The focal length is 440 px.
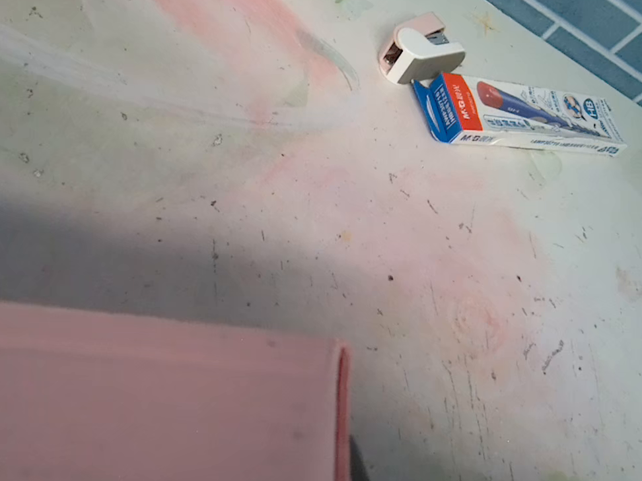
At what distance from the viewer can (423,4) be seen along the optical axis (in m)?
0.371

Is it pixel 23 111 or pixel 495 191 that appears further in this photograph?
pixel 495 191

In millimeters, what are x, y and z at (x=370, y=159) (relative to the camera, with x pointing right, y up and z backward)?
(32, 48, -280)

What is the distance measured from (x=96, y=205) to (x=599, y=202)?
14.20 inches

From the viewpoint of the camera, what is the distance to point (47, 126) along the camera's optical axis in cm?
20.6

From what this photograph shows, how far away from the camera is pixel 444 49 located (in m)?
0.310

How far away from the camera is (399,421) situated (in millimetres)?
223

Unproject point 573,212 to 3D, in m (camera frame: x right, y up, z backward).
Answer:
(0.191, 0.021, -0.341)

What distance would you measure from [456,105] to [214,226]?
0.189m

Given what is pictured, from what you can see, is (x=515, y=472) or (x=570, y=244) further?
(x=570, y=244)

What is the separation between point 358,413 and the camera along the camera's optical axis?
21.6 cm

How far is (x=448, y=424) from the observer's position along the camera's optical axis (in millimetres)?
233

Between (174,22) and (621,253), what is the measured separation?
0.352 metres

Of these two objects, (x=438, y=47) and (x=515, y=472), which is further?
(x=438, y=47)

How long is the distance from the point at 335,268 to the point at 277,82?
0.117m

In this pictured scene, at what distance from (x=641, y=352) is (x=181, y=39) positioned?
35.2 centimetres

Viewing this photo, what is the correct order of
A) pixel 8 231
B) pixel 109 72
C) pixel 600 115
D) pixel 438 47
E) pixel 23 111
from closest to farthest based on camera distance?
pixel 8 231, pixel 23 111, pixel 109 72, pixel 438 47, pixel 600 115

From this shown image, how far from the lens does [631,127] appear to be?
429mm

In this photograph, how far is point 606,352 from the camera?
0.977 feet

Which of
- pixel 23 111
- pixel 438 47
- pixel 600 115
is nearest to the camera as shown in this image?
pixel 23 111

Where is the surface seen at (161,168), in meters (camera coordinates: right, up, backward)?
(-0.080, 0.034, -0.221)

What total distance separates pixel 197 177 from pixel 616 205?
0.335m

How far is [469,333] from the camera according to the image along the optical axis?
0.851 feet
